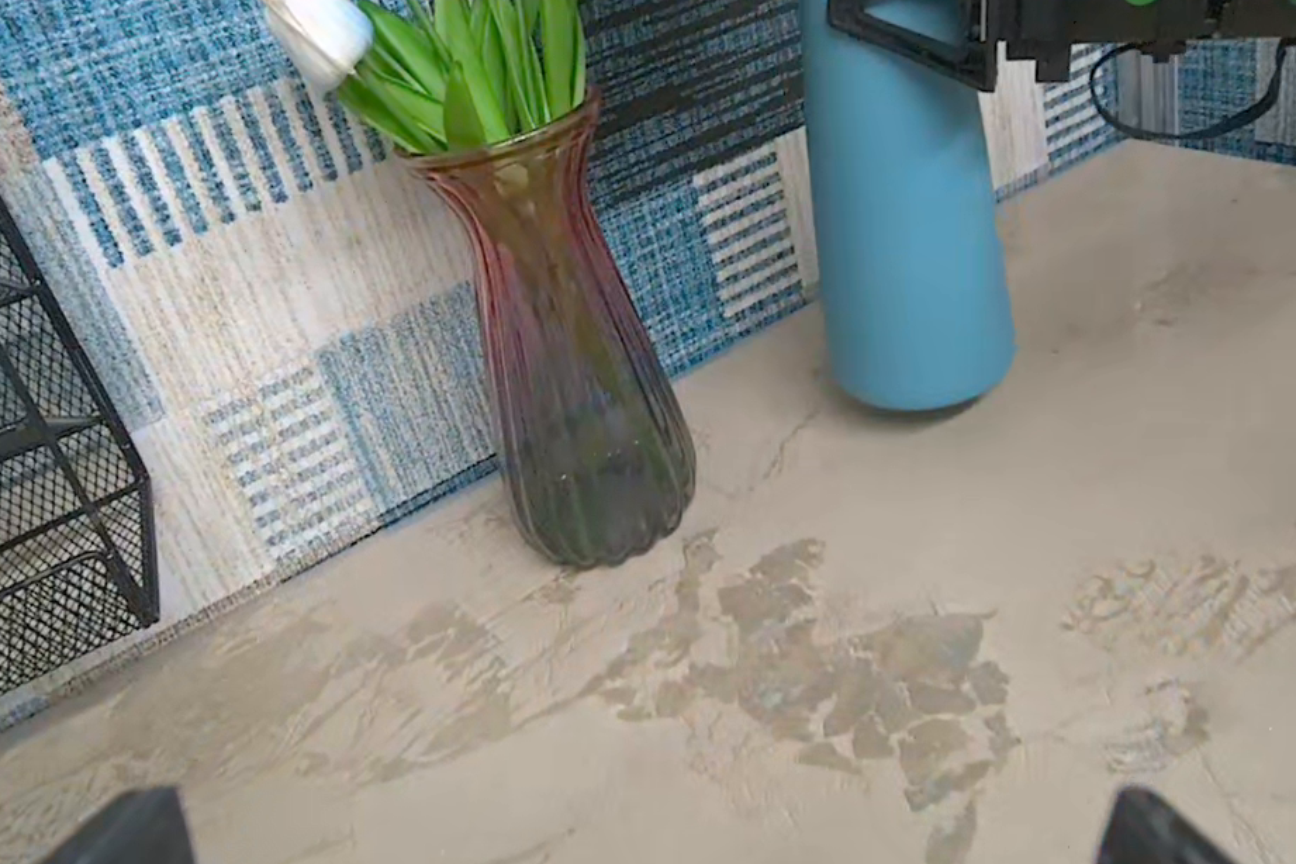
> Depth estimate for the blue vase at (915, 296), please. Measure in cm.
48.9
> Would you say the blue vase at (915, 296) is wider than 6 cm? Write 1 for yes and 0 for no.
1
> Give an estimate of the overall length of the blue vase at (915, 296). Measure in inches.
7.1
